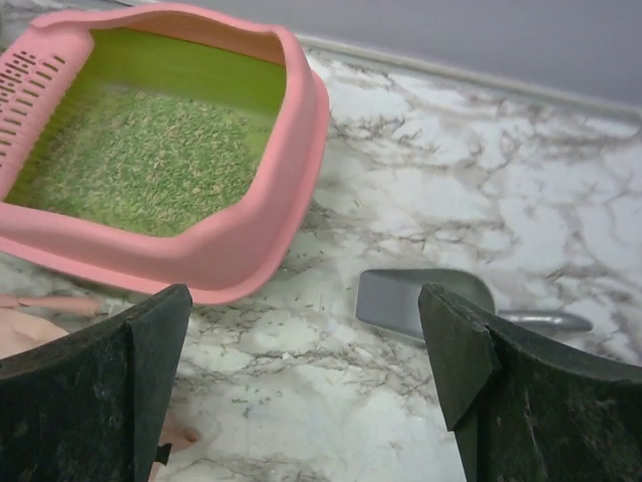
Looking down the gripper's axis, how far ahead of the tips is the box at (252, 242)? Report lengths in inches. Roughly is fine. Answer: 5 in
What is the Euclidean distance from the gripper fingertips to the grey scoop at (390, 300)? Report lengths in inches. Roughly is fine. Answer: 11 in
what's the side-to-side gap from the fingers to the box at (252, 242)
Report lengths in inches. Roughly is fine. Answer: left by 2 in
